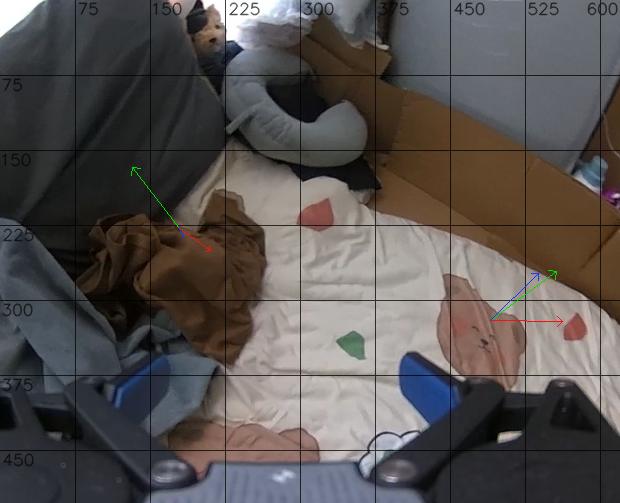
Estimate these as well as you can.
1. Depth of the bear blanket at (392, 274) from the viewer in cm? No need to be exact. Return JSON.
{"result_cm": 68}
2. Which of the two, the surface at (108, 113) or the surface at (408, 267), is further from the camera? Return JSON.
{"result": "surface at (408, 267)"}
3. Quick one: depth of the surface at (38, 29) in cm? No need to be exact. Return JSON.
{"result_cm": 41}
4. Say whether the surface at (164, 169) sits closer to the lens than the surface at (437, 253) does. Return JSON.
{"result": true}
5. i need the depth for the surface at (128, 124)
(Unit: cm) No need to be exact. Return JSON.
{"result_cm": 52}
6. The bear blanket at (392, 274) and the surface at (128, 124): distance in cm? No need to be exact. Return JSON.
{"result_cm": 50}
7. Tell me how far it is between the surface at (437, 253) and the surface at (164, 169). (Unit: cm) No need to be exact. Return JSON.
{"result_cm": 52}
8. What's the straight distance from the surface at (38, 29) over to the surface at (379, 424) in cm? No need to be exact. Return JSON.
{"result_cm": 79}
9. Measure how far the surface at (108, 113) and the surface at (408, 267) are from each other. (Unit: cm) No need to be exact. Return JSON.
{"result_cm": 56}
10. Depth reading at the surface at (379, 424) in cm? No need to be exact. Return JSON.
{"result_cm": 52}
